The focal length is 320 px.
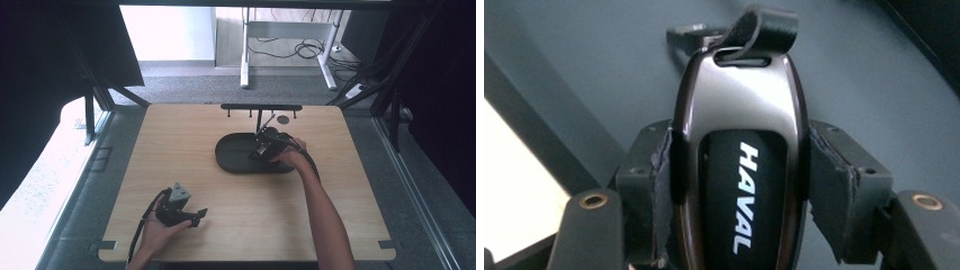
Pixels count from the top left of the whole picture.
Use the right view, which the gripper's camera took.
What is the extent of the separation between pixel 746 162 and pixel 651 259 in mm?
33

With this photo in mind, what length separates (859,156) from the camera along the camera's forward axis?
0.075m

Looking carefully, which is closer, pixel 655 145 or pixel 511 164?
pixel 655 145

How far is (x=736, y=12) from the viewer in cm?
14.1

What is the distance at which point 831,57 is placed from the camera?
144 mm

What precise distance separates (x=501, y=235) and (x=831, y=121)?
148 millimetres

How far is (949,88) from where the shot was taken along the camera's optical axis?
0.147 m

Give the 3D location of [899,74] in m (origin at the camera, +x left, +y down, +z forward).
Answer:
(-0.080, -0.028, 0.146)

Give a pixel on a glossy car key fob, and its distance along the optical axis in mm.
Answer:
[739,187], 85 mm

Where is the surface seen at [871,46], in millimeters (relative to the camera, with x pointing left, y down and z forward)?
(-68, -40, 145)

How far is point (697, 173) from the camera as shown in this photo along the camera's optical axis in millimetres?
84

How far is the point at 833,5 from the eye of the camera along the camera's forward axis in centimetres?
14.5

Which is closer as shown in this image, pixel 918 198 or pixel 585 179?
pixel 918 198

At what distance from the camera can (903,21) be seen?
14.5 cm

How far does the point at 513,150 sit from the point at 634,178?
0.305 ft

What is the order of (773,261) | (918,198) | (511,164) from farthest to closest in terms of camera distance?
(511,164)
(773,261)
(918,198)

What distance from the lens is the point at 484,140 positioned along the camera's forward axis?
0.424 feet
